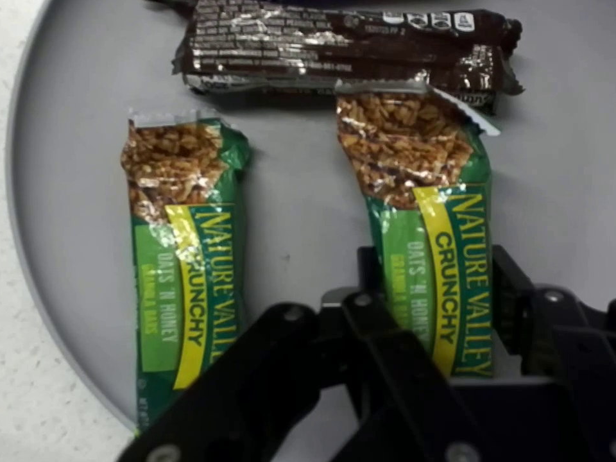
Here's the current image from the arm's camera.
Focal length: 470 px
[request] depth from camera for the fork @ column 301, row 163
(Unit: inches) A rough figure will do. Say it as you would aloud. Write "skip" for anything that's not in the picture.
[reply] skip
[request] Which of these two is further from the camera: the green granola bar @ column 438, row 256, the surface at column 173, row 143? Write "skip" for anything that's not in the picture.
[reply] the surface at column 173, row 143
